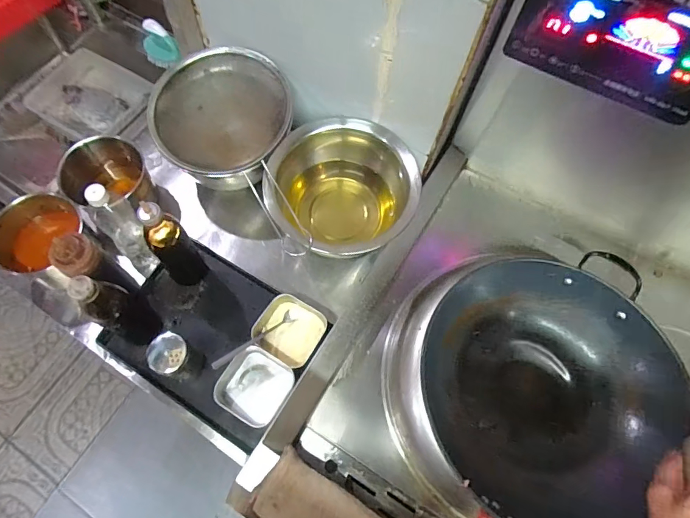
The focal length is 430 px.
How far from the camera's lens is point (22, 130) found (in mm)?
1053

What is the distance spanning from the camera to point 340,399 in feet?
2.371

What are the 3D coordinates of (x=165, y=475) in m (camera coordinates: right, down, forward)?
(-0.606, 0.728, 1.409)

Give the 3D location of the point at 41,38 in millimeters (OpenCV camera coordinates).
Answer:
(-780, -567, 1048)

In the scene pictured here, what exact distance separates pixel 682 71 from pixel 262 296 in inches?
26.50

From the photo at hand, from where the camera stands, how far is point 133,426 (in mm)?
1353

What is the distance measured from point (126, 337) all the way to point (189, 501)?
3.165ft

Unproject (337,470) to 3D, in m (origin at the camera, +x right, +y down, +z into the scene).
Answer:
(-0.013, 0.327, 0.667)

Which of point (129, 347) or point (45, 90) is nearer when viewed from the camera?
point (129, 347)

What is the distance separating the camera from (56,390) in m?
1.383

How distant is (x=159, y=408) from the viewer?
4.469 feet

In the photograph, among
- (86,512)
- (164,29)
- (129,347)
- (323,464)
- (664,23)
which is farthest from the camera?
(86,512)

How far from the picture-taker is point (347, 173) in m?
0.826

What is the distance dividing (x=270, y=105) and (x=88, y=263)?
0.417 meters

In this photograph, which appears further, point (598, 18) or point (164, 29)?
point (164, 29)

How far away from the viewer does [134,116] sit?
0.883 meters

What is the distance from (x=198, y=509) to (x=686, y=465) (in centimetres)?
143.8

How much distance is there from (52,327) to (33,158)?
678 millimetres

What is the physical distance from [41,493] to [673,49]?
1774mm

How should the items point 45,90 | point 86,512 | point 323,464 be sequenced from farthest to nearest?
point 86,512 > point 45,90 > point 323,464

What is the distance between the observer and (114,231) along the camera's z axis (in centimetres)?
72.2

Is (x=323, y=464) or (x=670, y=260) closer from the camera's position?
(x=323, y=464)

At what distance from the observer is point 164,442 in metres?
1.389
